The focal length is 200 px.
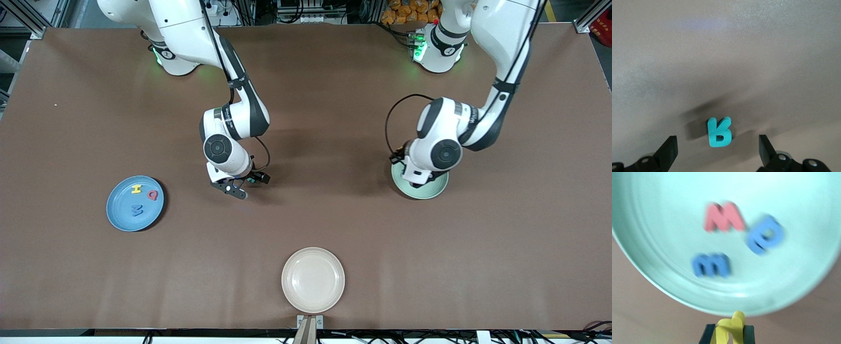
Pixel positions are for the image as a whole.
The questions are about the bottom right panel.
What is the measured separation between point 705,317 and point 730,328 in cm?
11.7

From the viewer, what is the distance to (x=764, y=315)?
0.748 feet

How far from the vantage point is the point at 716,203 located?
17.9cm

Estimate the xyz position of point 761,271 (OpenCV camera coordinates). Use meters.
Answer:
(0.034, 0.013, 0.195)

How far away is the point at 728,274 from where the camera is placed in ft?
0.665

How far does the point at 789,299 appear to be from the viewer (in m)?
0.175

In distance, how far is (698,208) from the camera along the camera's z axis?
18.6 cm

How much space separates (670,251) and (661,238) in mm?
16

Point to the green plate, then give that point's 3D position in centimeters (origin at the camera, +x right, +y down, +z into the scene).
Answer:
[651,201], at (-6.9, -5.2, 19.4)

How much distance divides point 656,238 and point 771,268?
0.118 meters

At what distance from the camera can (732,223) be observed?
0.567ft

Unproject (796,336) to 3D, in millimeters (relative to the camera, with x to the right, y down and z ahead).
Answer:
(81, 92, 229)

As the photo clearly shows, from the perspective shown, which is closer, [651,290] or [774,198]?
[774,198]

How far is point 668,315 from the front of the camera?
276 millimetres

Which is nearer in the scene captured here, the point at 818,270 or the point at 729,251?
the point at 818,270

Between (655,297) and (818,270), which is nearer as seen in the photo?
(818,270)

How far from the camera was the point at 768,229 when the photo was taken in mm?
169

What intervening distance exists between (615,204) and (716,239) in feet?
0.306
